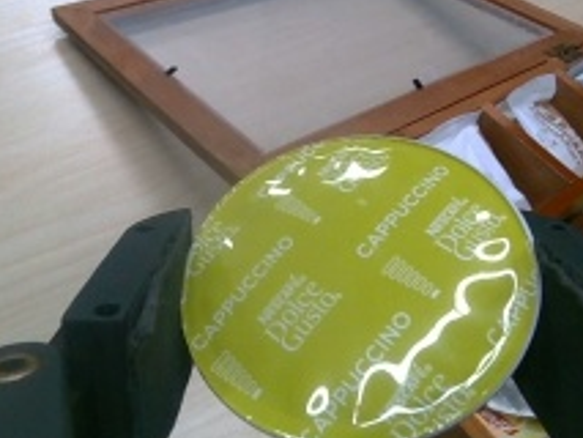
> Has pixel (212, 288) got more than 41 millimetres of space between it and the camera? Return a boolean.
true
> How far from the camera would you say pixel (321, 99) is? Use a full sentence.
The depth of pixel (321, 99) is 322 millimetres.
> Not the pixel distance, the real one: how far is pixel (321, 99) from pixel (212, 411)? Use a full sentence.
The 3D distance between pixel (321, 99) and pixel (212, 411) comes to 175 millimetres.
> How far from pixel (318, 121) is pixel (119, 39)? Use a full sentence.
A string stretched from pixel (119, 39) to pixel (318, 121) would measure 113 millimetres.
